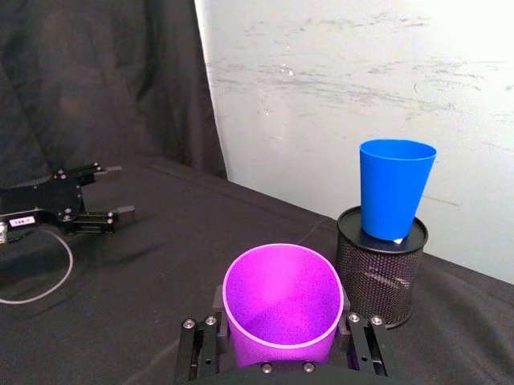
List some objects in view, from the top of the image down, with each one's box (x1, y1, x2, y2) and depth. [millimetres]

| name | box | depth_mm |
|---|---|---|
| blue cup | [360, 140, 437, 241] | 257 |
| black mesh pen holder | [336, 206, 428, 328] | 291 |

